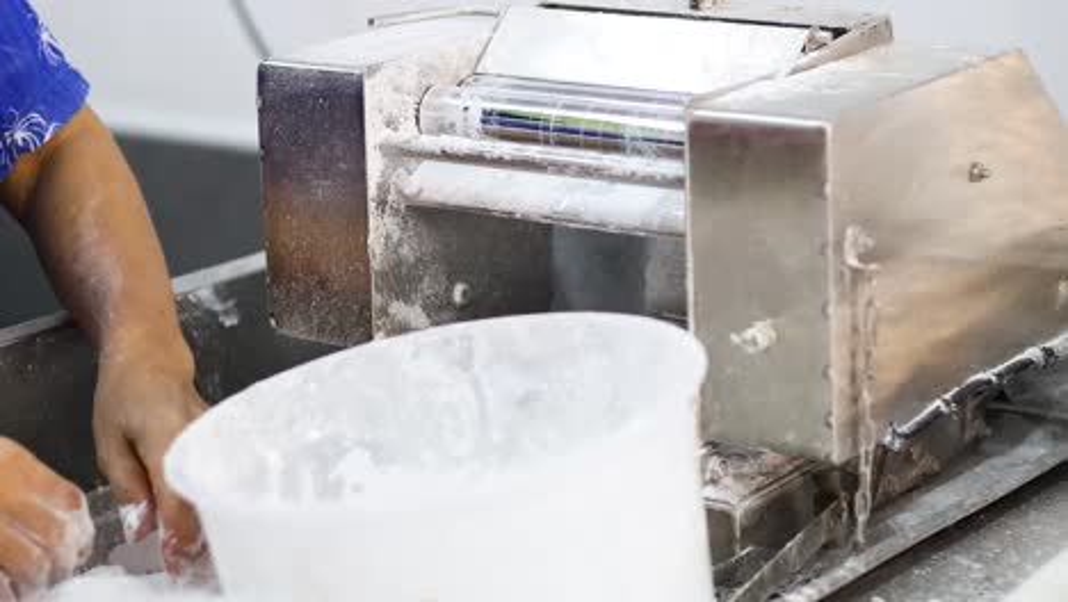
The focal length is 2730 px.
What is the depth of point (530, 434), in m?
2.178
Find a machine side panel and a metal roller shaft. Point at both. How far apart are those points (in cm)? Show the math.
Machine side panel: pixel (761, 281), depth ≈ 227.2 cm
Metal roller shaft: pixel (557, 115), depth ≈ 248.0 cm
Difference in the image plane ≈ 22.6 cm
Depth difference = 248.0 - 227.2 = 20.8 cm
Distance = √(difference in the image plane² + depth difference²) = √(22.6² + 20.8²) = 30.7 cm
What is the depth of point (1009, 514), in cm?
250.8
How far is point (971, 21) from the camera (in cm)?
304.3
